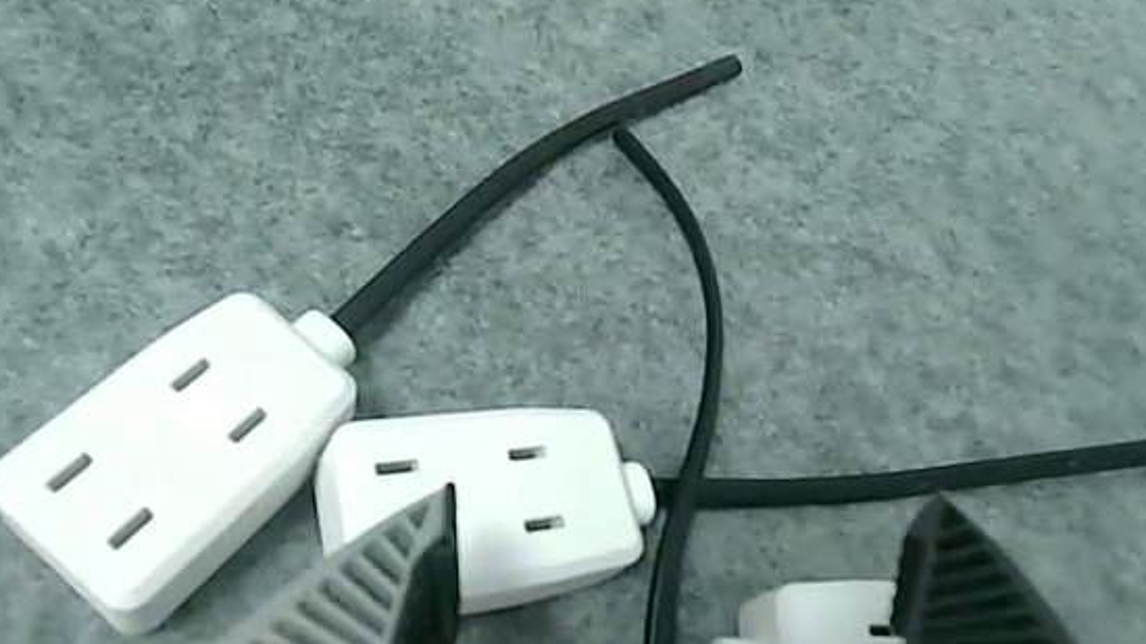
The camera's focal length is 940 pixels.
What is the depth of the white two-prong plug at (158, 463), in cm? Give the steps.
Physical size ≈ 5.7 cm
Edges: (54, 568), (312, 310)
Size in the image = √((312 - 54)² + (568 - 310)²) = 365 px
Depth = focal length × physical size / size in the image = 940 × 5.7 / 365 = 14.7 cm
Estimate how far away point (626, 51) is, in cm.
22.8
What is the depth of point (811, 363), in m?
0.201
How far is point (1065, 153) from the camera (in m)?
0.254
